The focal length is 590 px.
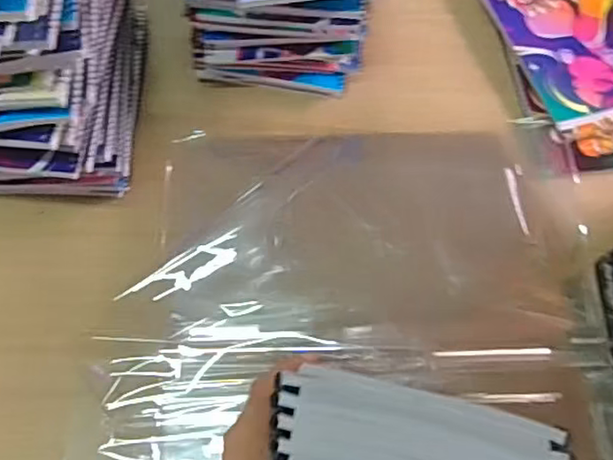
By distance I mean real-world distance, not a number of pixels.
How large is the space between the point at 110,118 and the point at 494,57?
428 millimetres

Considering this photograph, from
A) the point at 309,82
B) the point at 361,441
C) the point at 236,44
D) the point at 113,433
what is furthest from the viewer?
the point at 309,82

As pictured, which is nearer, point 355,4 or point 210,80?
point 355,4

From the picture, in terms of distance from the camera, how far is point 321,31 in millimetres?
530

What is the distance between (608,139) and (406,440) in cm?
46.4

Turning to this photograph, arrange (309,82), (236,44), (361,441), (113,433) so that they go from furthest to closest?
(309,82)
(236,44)
(113,433)
(361,441)

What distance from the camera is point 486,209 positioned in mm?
605

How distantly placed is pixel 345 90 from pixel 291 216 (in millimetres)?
154

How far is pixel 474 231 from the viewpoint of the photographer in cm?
59.8

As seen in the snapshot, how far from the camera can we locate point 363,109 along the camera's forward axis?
2.066 ft

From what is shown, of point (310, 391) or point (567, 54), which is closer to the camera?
point (310, 391)

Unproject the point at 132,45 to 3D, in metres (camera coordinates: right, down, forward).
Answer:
(-0.178, -0.188, 0.582)

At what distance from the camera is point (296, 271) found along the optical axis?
1.903 ft

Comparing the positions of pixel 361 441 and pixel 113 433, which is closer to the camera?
pixel 361 441

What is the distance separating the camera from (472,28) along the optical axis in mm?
686

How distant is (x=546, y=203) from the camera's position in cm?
60.3

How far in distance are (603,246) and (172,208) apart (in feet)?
1.398

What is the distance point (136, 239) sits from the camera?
566mm

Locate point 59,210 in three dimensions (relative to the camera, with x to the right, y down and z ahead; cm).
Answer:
(-24.7, -2.1, 57.7)

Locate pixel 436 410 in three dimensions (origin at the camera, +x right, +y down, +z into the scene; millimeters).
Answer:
(68, 95, 329)

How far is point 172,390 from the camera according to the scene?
1.704 feet

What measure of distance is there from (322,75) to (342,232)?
6.69 inches

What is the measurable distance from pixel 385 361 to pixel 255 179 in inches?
8.62
